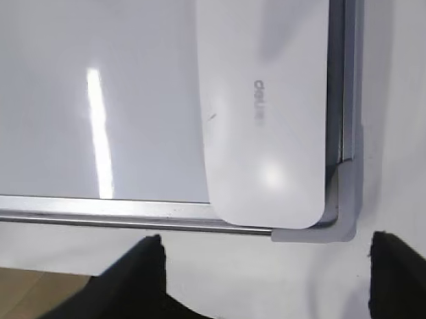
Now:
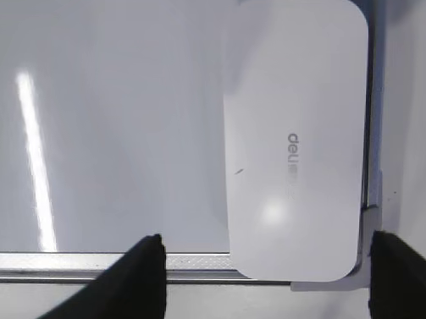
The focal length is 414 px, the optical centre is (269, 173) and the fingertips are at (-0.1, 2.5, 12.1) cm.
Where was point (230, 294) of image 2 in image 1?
[220, 242]
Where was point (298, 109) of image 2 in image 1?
[263, 57]
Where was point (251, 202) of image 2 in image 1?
[224, 148]
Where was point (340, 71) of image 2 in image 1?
[302, 21]
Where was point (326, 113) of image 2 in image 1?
[289, 61]
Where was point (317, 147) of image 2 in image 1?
[281, 94]
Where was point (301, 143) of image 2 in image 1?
[266, 89]
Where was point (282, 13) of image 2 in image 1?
out of view
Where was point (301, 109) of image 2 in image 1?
[266, 57]
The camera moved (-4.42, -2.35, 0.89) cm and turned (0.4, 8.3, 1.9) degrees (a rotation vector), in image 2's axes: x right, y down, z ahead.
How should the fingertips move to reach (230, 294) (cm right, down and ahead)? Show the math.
Match in image 1: (220, 242)
Lens distortion: small
Without the rotation = (220, 242) rotated by (-0.4, -8.3, -1.9) degrees = (160, 250)
Disparity in x = 160 - 230 = -70 px
Pixels from centre = 160 - 269 = -109 px
Depth = (focal length × move right - pixels from centre × move ahead) / disparity = (414 × (-4.42) - (-109) × 0.89) / (-70) = (-1829.88 - (-97.01)) / (-70) = -1732.87 / (-70) = 24.8 cm
Right of the camera = (x - centre x) × depth / focal length = (230 - 269) × 24.8 / 414 = -2.3 cm
Down from the camera = (y - centre y) × depth / focal length = (294 - 173) × 24.8 / 414 = 7.2 cm
From the fingertips = (right, down, depth) - fingertips = (-2.3, 7.2, 24.8) - (-0.1, 2.5, 12.1) = (-2.2, 4.7, 12.7) cm
If I closed now, would that point be between the fingertips? no
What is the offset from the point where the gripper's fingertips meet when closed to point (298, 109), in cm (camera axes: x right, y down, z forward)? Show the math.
Match in image 1: (263, 57)
Lens distortion: small
Without the rotation = (263, 57) rotated by (-0.4, -8.3, -1.9) degrees = (199, 60)
Disparity in x = 199 - 298 = -99 px
Pixels from centre = 199 - 269 = -70 px
Depth = (focal length × move right - pixels from centre × move ahead) / disparity = (414 × (-4.42) - (-70) × 0.89) / (-99) = (-1829.88 - (-62.3)) / (-99) = -1767.58 / (-99) = 17.9 cm
Right of the camera = (x - centre x) × depth / focal length = (298 - 269) × 17.9 / 414 = 1.3 cm
Down from the camera = (y - centre y) × depth / focal length = (109 - 173) × 17.9 / 414 = -2.8 cm
From the fingertips = (right, down, depth) - fingertips = (1.3, -2.8, 17.9) - (-0.1, 2.5, 12.1) = (1.4, -5.3, 5.8) cm
If I closed now, would that point be between the fingertips? no
